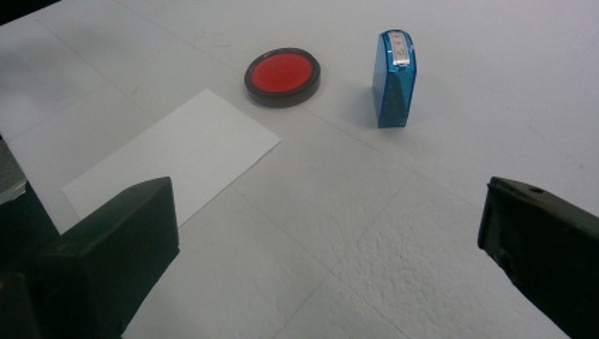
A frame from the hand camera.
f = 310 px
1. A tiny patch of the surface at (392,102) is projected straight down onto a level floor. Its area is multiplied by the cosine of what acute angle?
88 degrees
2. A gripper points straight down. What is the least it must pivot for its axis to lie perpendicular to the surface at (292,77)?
2 degrees
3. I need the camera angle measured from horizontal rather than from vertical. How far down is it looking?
55 degrees
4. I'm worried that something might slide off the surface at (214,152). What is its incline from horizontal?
1 degree
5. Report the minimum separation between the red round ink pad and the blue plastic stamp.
46 millimeters
